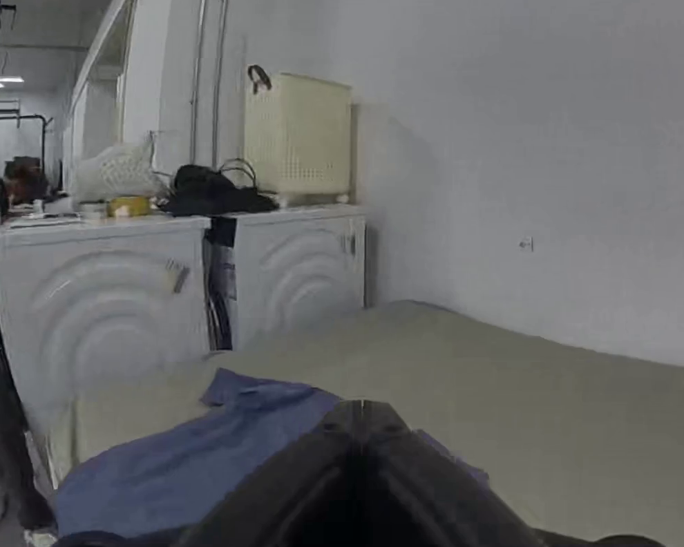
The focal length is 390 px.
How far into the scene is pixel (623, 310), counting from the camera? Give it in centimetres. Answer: 93.2 cm
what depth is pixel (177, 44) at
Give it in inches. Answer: 63.2 in
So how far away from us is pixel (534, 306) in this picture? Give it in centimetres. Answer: 114.7 cm
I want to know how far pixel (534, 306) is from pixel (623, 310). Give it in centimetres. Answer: 28.9 cm
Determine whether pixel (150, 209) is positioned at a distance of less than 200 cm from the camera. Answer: Yes
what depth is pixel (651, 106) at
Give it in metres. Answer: 0.777 m
